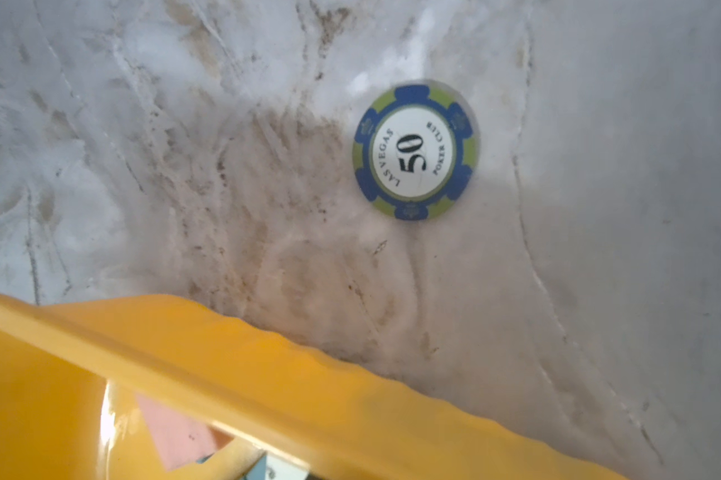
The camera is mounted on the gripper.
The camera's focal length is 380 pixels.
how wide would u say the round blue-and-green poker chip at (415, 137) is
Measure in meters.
0.040
